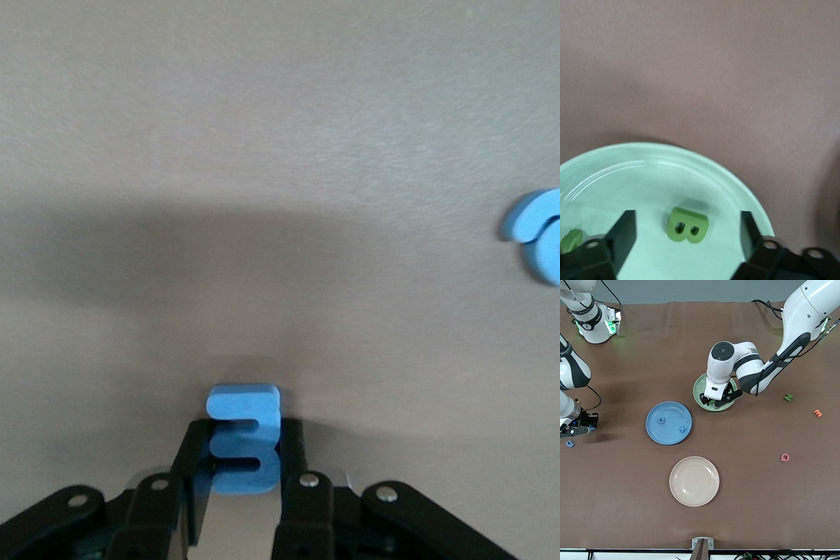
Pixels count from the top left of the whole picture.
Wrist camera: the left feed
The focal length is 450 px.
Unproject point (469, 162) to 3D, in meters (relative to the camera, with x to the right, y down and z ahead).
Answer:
(0.059, -0.037, 0.141)

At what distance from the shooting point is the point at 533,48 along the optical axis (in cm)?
13.5

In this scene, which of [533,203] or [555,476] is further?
[555,476]

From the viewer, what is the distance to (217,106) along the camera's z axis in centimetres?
14.0

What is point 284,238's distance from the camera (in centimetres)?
14.6

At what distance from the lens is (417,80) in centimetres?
13.7

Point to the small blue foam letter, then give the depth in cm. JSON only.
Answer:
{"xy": [244, 440], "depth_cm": 13.8}

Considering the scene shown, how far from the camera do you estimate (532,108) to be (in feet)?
0.454

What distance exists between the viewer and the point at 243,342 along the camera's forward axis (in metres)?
0.151

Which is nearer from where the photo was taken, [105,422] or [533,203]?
[533,203]

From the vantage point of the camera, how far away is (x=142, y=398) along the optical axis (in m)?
0.155

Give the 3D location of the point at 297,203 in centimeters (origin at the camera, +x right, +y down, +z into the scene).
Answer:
(0.5, -2.4, 14.4)

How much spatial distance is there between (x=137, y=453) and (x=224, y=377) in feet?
0.140

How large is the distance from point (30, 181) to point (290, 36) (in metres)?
0.094

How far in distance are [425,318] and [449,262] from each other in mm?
19

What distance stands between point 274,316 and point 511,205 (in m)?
0.083

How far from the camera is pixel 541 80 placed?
0.137 m

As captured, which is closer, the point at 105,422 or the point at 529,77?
the point at 529,77
